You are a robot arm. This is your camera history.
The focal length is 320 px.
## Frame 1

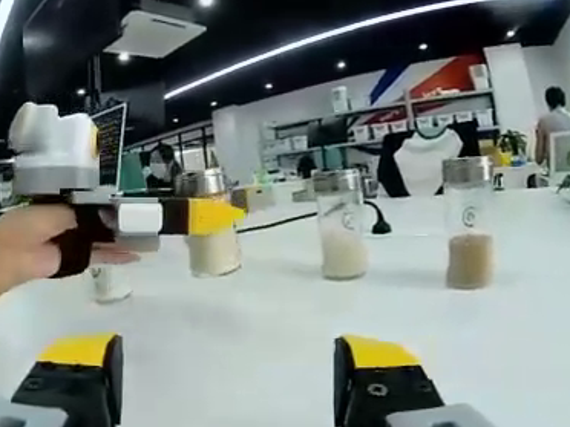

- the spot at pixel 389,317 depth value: 10.0 in
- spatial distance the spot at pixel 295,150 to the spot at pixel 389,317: 215.4 in
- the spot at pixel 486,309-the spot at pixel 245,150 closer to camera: The spot at pixel 486,309
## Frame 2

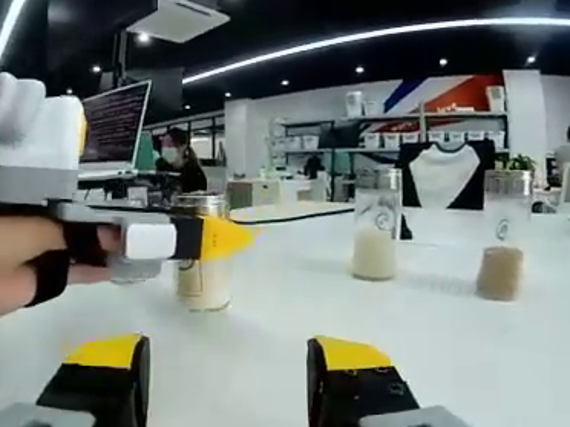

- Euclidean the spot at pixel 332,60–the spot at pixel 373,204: 212.6 in
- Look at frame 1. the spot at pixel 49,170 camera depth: 7.2 in
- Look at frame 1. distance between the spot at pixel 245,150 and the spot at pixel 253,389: 227.5 in
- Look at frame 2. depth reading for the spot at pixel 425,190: 46.9 in
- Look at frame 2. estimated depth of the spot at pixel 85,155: 31.3 in
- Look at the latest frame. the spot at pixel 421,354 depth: 7.6 in
